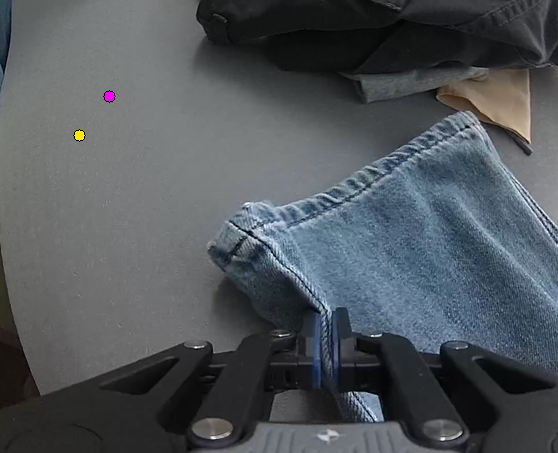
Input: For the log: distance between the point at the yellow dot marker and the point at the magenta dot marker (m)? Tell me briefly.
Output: Around 0.044m, point to point.
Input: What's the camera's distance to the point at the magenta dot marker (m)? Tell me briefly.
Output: It's 0.289m away.
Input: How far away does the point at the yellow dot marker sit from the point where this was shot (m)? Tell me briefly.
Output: 0.269m or so.
